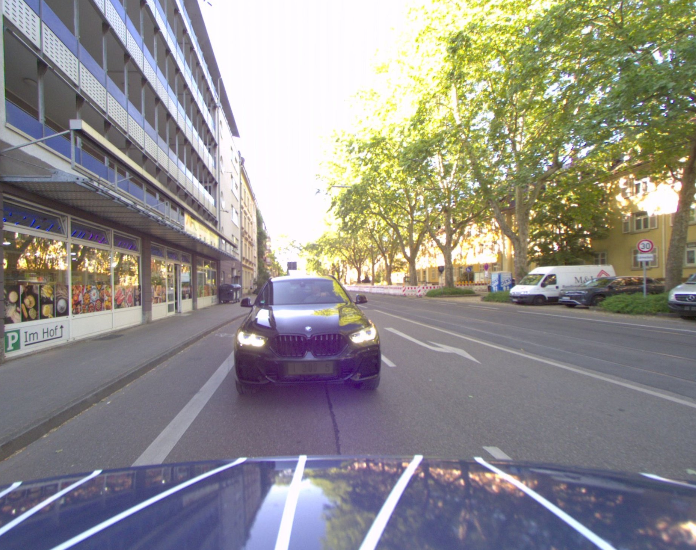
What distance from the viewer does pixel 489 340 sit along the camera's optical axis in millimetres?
9635

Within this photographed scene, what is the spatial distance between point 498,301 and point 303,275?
2083 cm

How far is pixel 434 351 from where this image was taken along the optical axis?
8.18 metres

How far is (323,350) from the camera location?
4197mm

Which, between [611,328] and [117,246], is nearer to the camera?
[117,246]

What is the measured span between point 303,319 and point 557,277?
70.5 feet

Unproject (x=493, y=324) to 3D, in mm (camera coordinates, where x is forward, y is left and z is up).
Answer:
(12905, -5017, -1780)

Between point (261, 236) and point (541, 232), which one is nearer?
point (541, 232)

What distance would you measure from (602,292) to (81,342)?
73.0ft

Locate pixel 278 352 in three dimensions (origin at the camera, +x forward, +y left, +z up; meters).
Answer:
(4.08, 0.88, -0.95)

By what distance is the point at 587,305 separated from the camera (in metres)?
19.1

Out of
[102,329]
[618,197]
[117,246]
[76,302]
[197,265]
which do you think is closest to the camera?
[76,302]

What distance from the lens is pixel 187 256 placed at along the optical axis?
56.0 ft

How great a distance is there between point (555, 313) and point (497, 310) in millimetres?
2471

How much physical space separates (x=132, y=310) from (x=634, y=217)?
36919 mm

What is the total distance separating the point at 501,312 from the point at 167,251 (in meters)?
16.1

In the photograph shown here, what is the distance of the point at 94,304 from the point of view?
26.6 ft

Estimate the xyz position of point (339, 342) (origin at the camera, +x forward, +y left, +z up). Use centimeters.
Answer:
(415, 13, -82)

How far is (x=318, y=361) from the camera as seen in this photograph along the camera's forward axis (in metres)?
3.98

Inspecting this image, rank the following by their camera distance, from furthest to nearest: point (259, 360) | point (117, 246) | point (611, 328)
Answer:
point (611, 328) → point (117, 246) → point (259, 360)

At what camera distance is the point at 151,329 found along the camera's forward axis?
34.9ft

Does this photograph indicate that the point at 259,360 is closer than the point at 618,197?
Yes

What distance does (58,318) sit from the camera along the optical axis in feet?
22.0
